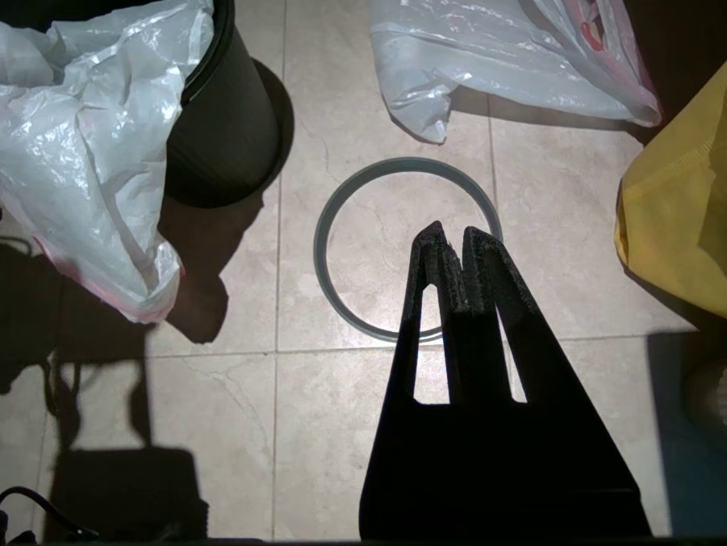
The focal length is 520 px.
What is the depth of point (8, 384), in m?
0.669
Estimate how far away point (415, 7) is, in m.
0.703
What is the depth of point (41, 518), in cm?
62.5
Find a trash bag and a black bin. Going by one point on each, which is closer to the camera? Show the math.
Trash bag: at (520, 35), depth ≈ 69.2 cm
Black bin: at (226, 140), depth ≈ 57.9 cm
Compare the depths: 57.9 < 69.2
Closer to the camera: black bin
